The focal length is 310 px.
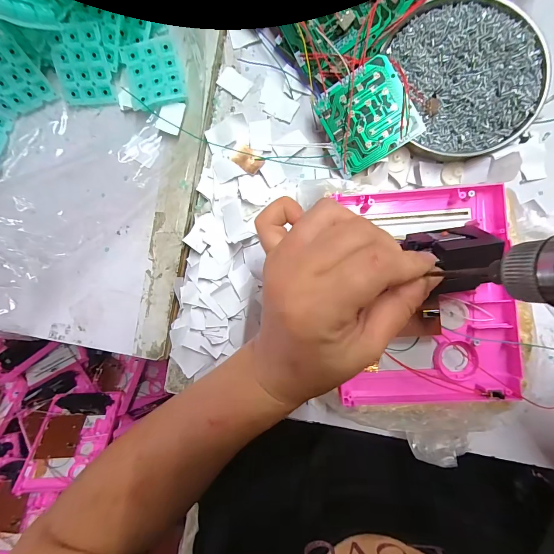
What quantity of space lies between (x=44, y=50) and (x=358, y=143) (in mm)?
289

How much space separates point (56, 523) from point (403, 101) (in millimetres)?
398

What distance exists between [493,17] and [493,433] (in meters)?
0.354

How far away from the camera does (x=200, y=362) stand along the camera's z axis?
0.934 feet

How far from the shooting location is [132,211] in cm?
28.9

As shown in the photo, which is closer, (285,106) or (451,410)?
(451,410)

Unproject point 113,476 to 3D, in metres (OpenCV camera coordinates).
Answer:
(-0.114, 0.139, 0.216)

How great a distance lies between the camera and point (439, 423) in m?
0.236

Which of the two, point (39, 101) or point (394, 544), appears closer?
point (394, 544)

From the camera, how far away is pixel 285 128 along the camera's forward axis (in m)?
0.290

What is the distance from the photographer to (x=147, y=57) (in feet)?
0.903

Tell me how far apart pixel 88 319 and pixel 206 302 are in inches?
4.43

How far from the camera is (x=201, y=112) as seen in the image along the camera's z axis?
281mm

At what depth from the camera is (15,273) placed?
22.9 cm

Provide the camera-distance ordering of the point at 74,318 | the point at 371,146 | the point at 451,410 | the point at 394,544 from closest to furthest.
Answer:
the point at 394,544 → the point at 451,410 → the point at 371,146 → the point at 74,318

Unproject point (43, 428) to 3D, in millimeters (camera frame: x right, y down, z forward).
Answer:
(-436, 283, 580)

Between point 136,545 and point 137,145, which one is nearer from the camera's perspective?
point 136,545

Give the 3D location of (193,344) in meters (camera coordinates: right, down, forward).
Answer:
(-0.076, 0.062, 0.283)

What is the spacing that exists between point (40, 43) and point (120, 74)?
67 millimetres

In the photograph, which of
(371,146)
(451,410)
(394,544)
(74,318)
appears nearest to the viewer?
(394,544)

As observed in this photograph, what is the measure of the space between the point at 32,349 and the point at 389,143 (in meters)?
0.769

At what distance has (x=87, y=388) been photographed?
657mm

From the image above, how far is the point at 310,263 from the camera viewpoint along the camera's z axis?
153 millimetres
